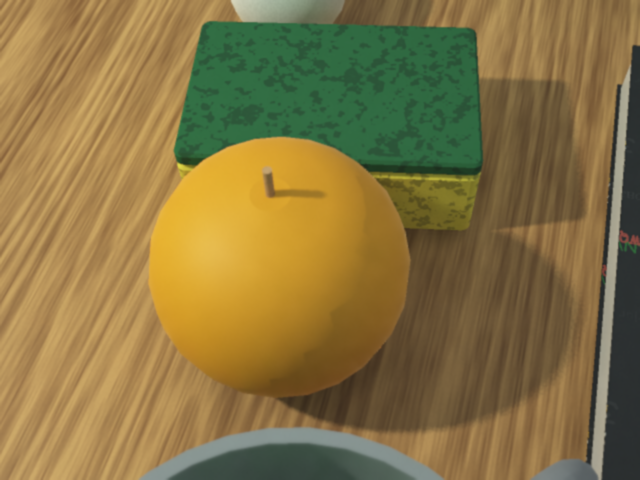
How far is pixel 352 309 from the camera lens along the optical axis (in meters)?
0.211

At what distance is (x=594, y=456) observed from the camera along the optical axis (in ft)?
0.782

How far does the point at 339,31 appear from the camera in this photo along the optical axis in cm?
29.5

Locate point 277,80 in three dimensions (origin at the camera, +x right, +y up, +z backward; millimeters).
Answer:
(-15, 57, -282)

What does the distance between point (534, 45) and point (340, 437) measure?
0.805 feet

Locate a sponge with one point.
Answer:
(347, 104)

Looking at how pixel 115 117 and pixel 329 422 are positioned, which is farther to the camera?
pixel 115 117

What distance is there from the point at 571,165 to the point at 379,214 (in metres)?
0.119

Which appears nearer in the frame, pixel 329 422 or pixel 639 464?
pixel 639 464

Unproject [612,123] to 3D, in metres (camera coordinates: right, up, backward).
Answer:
(0.117, 0.046, -0.317)

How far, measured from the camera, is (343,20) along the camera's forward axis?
35.6 cm

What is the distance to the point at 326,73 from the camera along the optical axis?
28.3cm

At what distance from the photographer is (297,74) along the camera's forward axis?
0.929ft

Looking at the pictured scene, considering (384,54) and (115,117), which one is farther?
(115,117)

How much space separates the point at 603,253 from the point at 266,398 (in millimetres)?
129

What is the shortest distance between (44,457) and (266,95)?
0.457 feet

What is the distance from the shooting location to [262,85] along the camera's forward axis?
0.921 ft

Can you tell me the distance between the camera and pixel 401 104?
0.898 ft
